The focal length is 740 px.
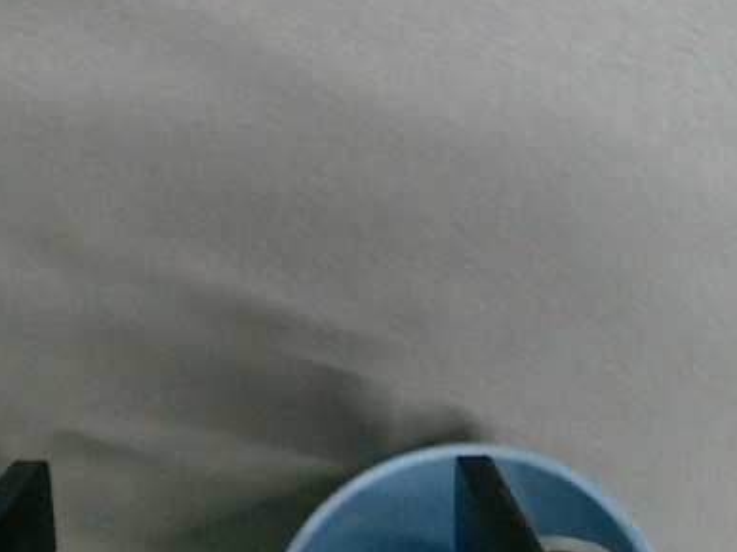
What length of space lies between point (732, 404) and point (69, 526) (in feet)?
0.532

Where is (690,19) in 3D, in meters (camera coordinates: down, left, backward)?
(-0.050, -0.063, -0.147)

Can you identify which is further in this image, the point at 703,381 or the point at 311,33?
the point at 703,381

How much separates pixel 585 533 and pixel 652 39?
0.110 metres

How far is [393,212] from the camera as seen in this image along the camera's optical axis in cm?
15.2

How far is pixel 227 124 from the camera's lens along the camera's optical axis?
138mm

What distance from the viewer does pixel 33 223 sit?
13.8cm

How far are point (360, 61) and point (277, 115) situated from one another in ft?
0.062

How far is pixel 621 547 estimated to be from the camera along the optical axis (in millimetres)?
172

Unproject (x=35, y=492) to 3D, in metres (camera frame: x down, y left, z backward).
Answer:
(0.042, 0.065, -0.141)

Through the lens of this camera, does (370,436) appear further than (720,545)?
No

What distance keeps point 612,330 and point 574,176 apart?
0.131 feet

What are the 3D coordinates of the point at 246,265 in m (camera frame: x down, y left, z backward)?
(-0.002, 0.025, -0.151)

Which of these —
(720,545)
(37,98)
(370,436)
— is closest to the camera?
(37,98)

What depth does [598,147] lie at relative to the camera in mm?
155

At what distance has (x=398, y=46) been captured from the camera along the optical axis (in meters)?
0.138

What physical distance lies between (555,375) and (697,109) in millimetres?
66

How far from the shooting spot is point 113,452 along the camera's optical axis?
164 millimetres

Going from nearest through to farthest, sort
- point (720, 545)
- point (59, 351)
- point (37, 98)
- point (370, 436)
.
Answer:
point (37, 98), point (59, 351), point (370, 436), point (720, 545)

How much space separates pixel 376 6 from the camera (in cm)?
13.4

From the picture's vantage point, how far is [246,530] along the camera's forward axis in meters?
0.180

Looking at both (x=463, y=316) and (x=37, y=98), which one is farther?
(x=463, y=316)

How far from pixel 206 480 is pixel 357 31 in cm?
10.6
